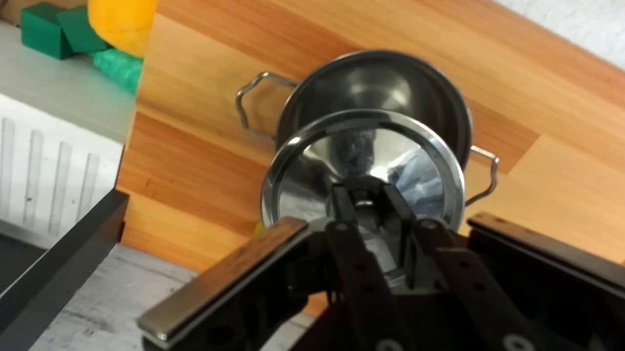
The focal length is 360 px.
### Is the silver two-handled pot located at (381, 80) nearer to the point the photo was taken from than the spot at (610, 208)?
Yes.

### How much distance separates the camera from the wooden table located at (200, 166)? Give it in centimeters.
23.9 centimeters.

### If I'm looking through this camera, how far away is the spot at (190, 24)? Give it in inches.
7.8 inches.

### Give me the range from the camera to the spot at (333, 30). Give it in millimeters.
193 millimeters.

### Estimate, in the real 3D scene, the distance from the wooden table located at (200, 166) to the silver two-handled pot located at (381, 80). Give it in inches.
5.1 inches.

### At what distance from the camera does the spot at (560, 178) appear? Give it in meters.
0.222 meters.

